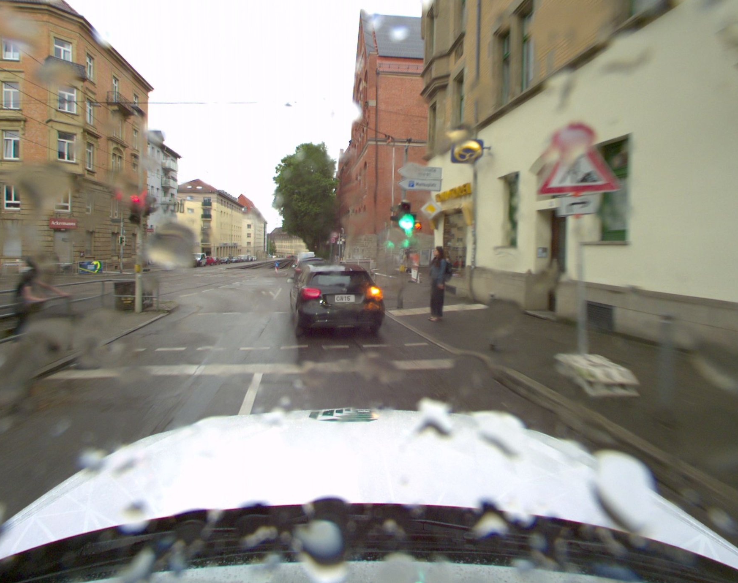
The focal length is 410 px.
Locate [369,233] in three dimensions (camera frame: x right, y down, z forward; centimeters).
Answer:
(-9, -537, 3775)

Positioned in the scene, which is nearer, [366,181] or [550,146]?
[550,146]

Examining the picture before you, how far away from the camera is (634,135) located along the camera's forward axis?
260 inches

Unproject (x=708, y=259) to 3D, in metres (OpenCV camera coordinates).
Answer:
(4.32, -0.43, 5.61)

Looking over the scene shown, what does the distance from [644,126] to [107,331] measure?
410 inches

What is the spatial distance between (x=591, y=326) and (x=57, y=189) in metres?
40.2

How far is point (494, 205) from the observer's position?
11368 mm

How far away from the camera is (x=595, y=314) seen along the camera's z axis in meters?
7.61

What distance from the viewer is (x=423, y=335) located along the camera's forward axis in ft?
26.6

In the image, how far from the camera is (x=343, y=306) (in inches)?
302

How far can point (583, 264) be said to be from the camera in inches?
313

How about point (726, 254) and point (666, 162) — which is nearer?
point (726, 254)

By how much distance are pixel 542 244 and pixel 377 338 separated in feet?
15.3

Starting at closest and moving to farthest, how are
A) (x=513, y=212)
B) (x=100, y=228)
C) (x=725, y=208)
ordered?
1. (x=725, y=208)
2. (x=513, y=212)
3. (x=100, y=228)

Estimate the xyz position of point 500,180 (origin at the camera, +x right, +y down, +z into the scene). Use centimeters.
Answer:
(350, -298, 1112)

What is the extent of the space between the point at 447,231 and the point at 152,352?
1149 cm

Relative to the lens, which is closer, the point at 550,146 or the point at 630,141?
the point at 630,141

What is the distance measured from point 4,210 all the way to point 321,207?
124 ft

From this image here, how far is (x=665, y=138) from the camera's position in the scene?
19.9ft

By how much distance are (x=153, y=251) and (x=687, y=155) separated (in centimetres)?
6122

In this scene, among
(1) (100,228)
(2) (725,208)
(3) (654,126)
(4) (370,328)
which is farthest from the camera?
(1) (100,228)

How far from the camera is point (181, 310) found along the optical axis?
38.1ft

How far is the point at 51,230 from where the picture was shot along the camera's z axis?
93.2ft
